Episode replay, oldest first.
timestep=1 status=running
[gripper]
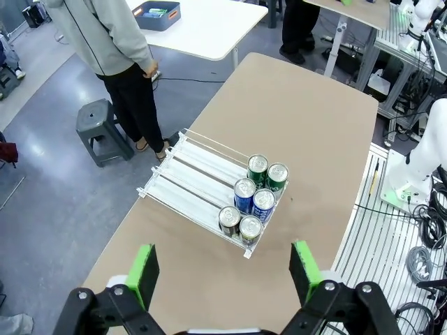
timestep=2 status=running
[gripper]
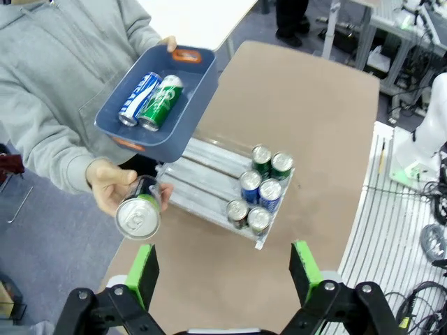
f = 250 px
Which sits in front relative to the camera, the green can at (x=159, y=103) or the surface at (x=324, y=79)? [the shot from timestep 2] the green can at (x=159, y=103)
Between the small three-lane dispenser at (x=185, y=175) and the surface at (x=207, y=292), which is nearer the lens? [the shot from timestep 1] the surface at (x=207, y=292)
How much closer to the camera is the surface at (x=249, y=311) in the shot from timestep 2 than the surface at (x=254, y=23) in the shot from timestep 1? 0.60 m
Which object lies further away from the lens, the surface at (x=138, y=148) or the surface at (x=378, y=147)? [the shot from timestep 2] the surface at (x=378, y=147)
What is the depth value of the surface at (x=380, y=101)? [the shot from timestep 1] about 1.80 m
